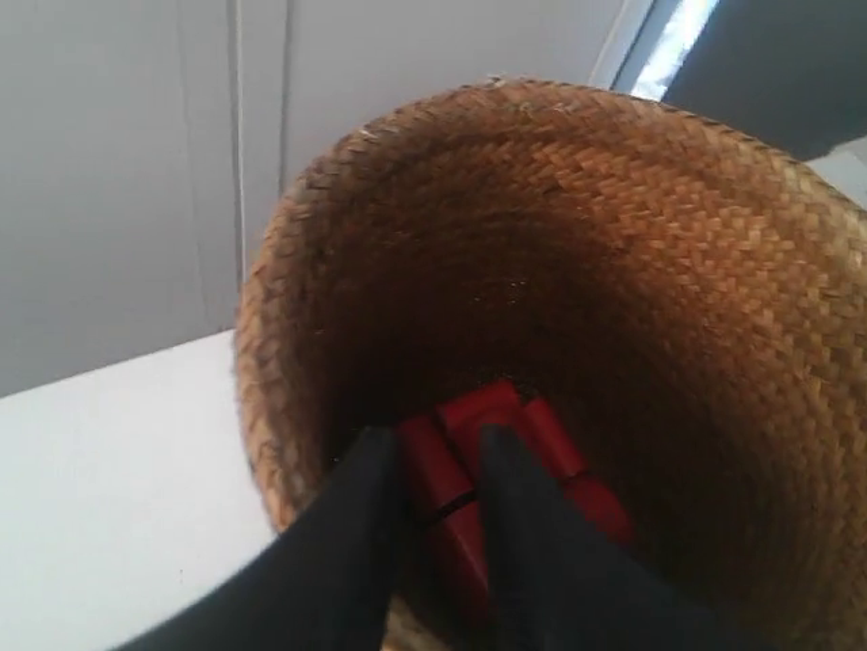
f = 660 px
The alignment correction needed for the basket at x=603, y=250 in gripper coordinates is 9.0 centimetres right and 3.0 centimetres down.
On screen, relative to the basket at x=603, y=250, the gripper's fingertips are lower.
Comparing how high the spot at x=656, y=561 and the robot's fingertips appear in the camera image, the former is lower.
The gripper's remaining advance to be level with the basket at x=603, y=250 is 23.9 centimetres.
